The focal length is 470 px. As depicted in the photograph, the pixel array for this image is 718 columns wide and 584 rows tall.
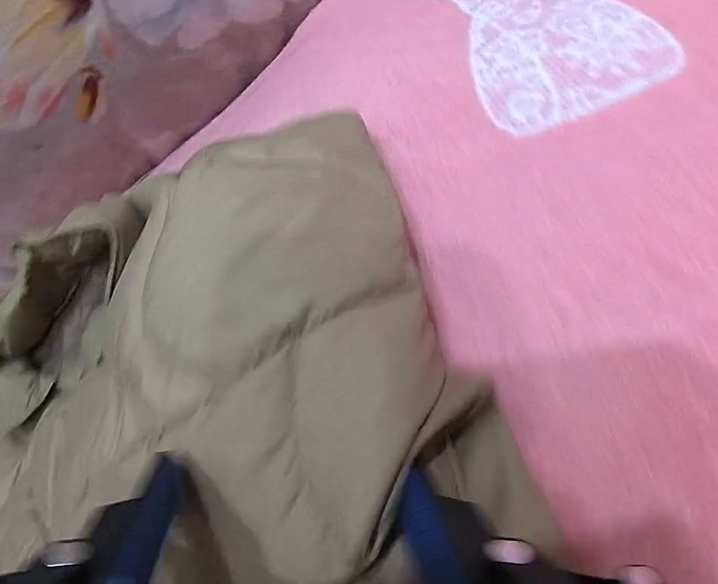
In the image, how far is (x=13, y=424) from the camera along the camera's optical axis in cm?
24.2

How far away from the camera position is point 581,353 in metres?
0.114

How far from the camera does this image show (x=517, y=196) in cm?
15.2

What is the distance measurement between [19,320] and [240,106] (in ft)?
0.776

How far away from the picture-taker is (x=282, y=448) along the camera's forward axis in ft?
0.376

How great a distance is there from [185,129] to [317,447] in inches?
15.00

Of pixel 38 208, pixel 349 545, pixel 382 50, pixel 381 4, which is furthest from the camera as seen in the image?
pixel 38 208

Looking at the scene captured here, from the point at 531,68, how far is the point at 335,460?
0.178 m

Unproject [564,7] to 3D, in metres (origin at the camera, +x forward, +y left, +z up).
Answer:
(0.189, -0.110, 0.146)

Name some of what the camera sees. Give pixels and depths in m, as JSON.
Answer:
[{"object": "pink blanket", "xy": [661, 293], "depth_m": 0.108}]

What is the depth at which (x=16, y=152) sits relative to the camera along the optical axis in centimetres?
32.1

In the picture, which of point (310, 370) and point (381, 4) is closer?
point (310, 370)

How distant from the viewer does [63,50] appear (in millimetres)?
277

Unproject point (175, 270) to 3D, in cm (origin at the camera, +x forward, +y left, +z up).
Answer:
(15.7, 6.5, 0.9)

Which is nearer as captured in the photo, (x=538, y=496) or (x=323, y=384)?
(x=538, y=496)

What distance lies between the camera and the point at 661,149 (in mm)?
127

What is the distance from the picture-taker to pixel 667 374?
0.097 meters

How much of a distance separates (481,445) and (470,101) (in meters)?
0.148
